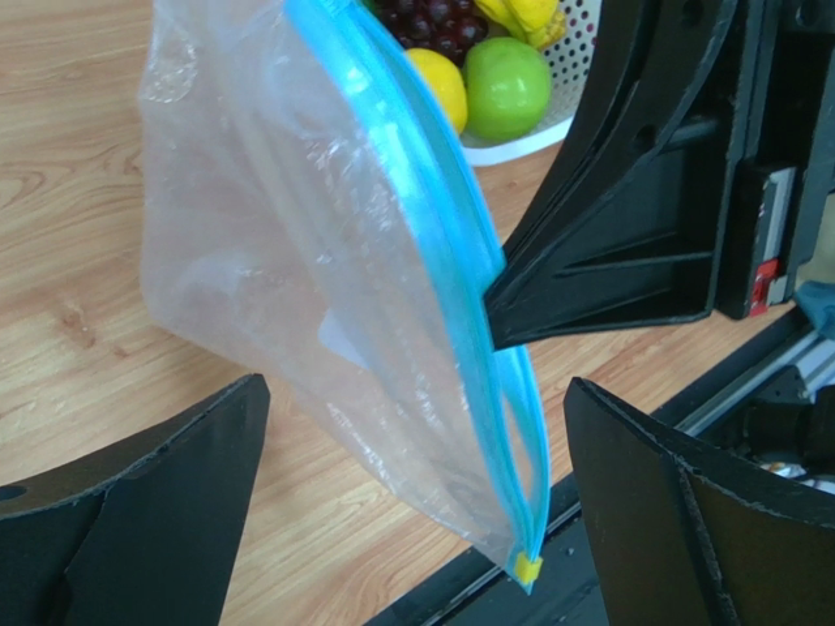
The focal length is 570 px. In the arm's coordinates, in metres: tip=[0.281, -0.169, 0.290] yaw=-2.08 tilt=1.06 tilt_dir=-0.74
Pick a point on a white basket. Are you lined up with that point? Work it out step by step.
White basket: at (570, 52)
Going straight down, the gripper lands at: (265, 392)
Offset right in the picture ~ 0.238 m
Offset up in the picture ~ 0.299 m
Picture right, in the arm's axes = (cos(yaw), sin(yaw)) = (cos(-2.08), sin(-2.08)) = (-0.487, -0.873)
Picture up, in the arm's axes = (-sin(yaw), cos(yaw)) = (0.873, -0.487)
Move = offset right * picture right + offset up * picture up = 0.238 * (-0.487, -0.873) + 0.299 * (0.873, -0.487) = (0.145, -0.353) m
Goal = tip + move = (0.281, -0.169) + (0.145, -0.353) = (0.426, -0.522) m
Length of the move = sqrt(0.145**2 + (-0.353)**2) = 0.382 m
Lined up (within 0.02 m)? 0.382 >= 0.02, so no
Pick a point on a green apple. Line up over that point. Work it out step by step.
Green apple: at (509, 84)
Going straight down, the gripper lands at: (265, 392)
Offset right in the picture ~ 0.159 m
Offset up in the picture ~ 0.236 m
Picture right, in the arm's axes = (cos(yaw), sin(yaw)) = (cos(-2.08), sin(-2.08)) = (-0.487, -0.873)
Picture up, in the arm's axes = (-sin(yaw), cos(yaw)) = (0.873, -0.487)
Move = offset right * picture right + offset up * picture up = 0.159 * (-0.487, -0.873) + 0.236 * (0.873, -0.487) = (0.129, -0.254) m
Goal = tip + move = (0.281, -0.169) + (0.129, -0.254) = (0.410, -0.423) m
Length of the move = sqrt(0.129**2 + (-0.254)**2) = 0.285 m
Lined up before moving (within 0.02 m)? 0.285 >= 0.02, so no
